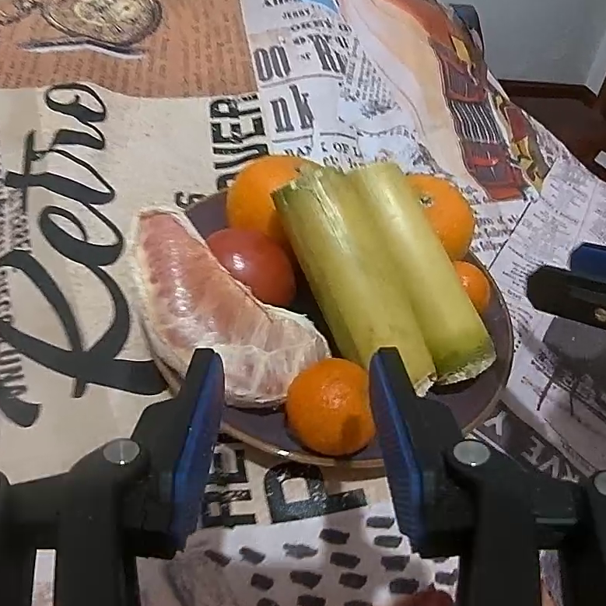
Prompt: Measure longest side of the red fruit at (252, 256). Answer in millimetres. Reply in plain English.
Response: Estimated 44 mm.

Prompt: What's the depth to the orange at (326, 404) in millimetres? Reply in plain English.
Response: I'd say 163 mm.

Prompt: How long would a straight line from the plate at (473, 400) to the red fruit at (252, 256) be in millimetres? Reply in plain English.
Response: Looks like 121 mm.

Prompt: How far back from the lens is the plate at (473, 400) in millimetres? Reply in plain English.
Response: Estimated at 201 mm.

